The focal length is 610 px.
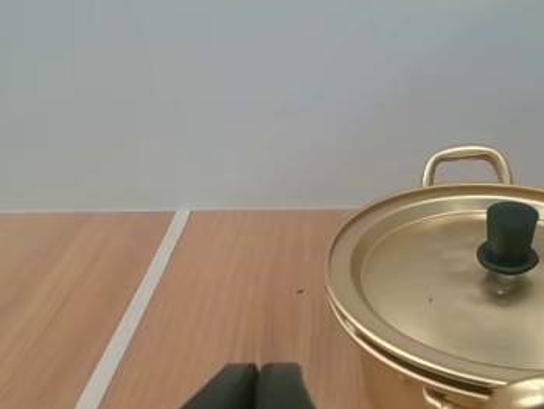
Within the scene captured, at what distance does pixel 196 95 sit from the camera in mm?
471

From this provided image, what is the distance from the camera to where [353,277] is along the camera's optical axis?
27.9cm

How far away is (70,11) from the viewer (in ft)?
1.490

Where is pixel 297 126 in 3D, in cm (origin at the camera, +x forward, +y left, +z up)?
(47.2, -2.1, 5.9)

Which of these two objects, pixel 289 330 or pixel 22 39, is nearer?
pixel 289 330

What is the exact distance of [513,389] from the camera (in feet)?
0.632

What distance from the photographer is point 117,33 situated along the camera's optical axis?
45.7 cm

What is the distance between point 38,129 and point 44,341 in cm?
19.4

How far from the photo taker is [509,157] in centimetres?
45.9

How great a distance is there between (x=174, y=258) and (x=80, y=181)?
12.3 cm

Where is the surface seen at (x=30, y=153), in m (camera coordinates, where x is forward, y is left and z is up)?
(0.509, 0.191, 0.040)

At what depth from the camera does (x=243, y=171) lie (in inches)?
19.47

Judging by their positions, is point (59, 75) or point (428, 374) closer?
point (428, 374)

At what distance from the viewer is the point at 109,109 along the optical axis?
48.4 centimetres

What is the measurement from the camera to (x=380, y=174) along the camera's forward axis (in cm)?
47.9

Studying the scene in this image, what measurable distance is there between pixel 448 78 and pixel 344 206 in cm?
12.9

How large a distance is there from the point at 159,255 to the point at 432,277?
0.790ft

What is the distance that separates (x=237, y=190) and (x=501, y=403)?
33.4 cm

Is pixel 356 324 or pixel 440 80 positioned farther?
pixel 440 80

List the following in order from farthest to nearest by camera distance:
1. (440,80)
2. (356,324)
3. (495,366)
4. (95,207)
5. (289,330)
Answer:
(95,207) > (440,80) > (289,330) > (356,324) > (495,366)

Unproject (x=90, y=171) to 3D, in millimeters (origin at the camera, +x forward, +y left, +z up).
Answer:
(510, 145, 25)

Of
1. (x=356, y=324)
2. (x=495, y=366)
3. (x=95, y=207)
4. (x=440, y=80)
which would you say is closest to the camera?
(x=495, y=366)

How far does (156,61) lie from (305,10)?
0.116m
